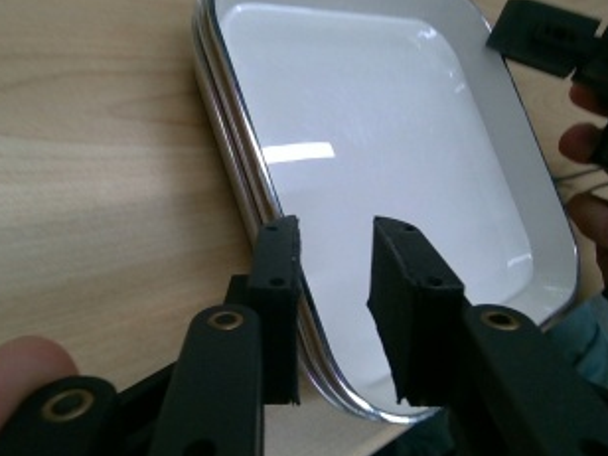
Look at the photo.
### From where this photo was taken, how far away is the tray at (374,121), in millimetres? Leave out the unit.
179

### depth check: the point at (532,42) beyond the point at (212,293)? (yes/no)
yes

### Depth of the point at (149,287) from the viewer, in millimetres? Leave out the unit.
119

### Answer this for the image: the point at (328,121) closer to the camera than the point at (476,52)? (yes/no)
yes

### Need depth of the point at (93,251) from the camera. I need it in millimetres. Leave out the unit.
114

### Using depth, how far is the point at (532,42) from the point at (149,287), in millimetres? Leave out the unit.
185

